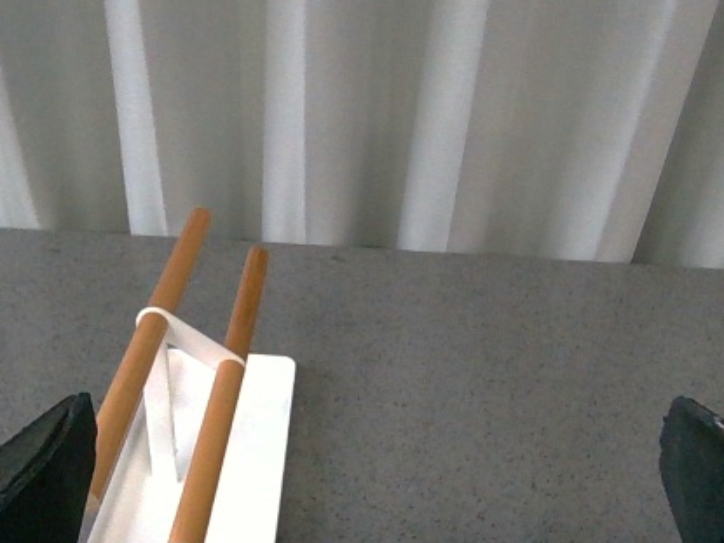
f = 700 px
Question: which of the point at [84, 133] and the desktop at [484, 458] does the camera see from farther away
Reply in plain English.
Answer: The point at [84, 133] is farther.

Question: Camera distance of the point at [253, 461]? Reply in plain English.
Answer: Maybe 458 millimeters.

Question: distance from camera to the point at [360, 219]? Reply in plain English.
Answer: Around 730 millimeters.

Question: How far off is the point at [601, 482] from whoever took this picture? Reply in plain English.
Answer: The camera is 476 millimeters from the point at [601, 482].

